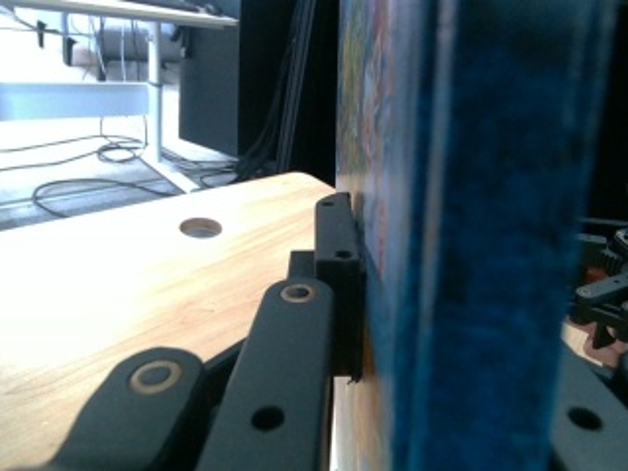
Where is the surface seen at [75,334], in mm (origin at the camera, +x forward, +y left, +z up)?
(349, 188, -79)

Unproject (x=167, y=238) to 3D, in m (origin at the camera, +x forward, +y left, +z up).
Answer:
(0.487, 0.162, -0.003)

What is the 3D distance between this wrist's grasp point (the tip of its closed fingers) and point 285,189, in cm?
55.4

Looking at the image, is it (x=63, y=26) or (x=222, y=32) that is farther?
(x=63, y=26)

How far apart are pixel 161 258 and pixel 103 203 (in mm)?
1437

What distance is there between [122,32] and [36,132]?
2.137ft

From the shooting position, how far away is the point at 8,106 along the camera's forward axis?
1591 mm

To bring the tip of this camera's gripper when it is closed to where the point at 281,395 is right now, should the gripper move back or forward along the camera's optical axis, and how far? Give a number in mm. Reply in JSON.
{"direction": "back", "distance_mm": 52}

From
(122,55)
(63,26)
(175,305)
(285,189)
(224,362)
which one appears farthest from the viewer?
(63,26)

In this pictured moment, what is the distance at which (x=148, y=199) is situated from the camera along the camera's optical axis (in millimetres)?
1797

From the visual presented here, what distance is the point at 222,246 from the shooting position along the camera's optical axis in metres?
0.490

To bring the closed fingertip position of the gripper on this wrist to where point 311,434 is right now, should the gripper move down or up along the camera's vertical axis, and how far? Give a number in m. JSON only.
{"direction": "down", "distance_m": 0.028}

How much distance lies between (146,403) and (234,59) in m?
1.816

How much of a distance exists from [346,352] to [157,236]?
1.424 feet

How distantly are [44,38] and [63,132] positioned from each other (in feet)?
5.518

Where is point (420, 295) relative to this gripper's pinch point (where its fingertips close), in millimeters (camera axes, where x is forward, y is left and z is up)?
(-64, 1, -11)

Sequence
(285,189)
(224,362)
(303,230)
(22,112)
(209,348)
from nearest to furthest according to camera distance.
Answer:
(224,362), (209,348), (303,230), (285,189), (22,112)

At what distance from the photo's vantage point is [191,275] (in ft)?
1.433

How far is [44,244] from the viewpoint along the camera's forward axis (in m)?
0.442

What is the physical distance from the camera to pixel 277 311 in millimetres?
74

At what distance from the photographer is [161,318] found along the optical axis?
1.243ft

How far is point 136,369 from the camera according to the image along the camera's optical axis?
0.063 metres

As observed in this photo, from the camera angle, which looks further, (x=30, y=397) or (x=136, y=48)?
(x=136, y=48)

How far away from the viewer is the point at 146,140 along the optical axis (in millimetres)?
2173

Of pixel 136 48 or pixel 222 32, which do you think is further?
pixel 136 48

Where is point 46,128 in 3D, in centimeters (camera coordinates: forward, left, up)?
(222.0, 134.3, 53.9)

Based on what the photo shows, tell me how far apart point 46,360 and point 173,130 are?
7.647 ft
